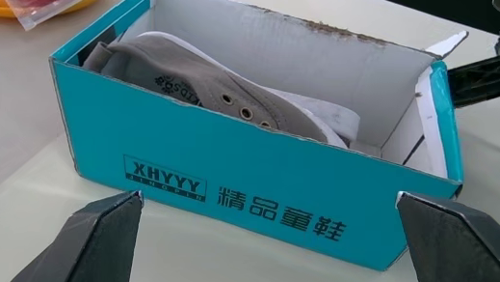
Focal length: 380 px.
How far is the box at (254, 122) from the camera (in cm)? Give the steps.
Actual span ~ 22.1 cm
Edge pixels: (57, 89), (459, 158)
Span in the image = sqrt((459 - 57)**2 + (158 - 89)**2) = 408 px
Distance from the camera = focal length * actual span / span in the image = 380 * 22.1 / 408 = 20.6 cm
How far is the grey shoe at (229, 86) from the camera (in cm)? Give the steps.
Actual span ~ 12.9 cm
Edge pixels: (108, 45), (306, 113)
Span in the image = sqrt((306 - 108)**2 + (113 - 45)**2) = 209 px
Distance from the camera = focal length * actual span / span in the image = 380 * 12.9 / 209 = 23.5 cm
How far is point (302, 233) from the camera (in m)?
0.25
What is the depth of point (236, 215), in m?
0.25
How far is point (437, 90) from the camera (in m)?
0.25
